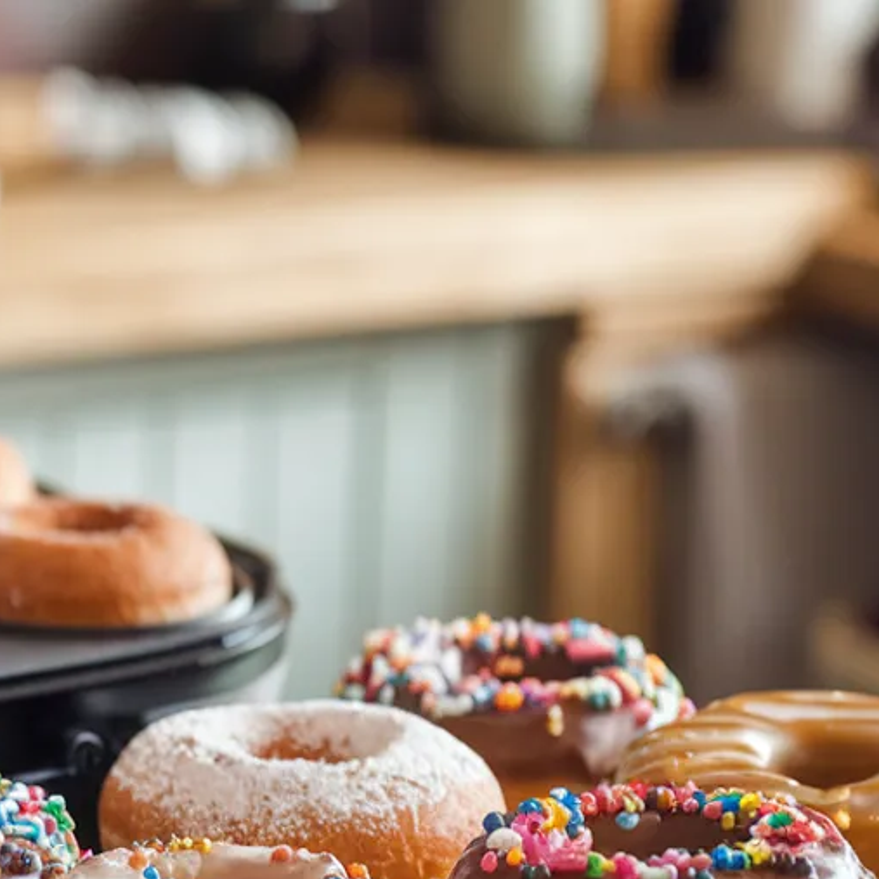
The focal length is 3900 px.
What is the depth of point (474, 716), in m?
0.875
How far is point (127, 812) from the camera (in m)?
0.833
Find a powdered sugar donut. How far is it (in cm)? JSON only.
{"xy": [307, 786], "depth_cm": 81.6}
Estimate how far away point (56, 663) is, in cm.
89.8
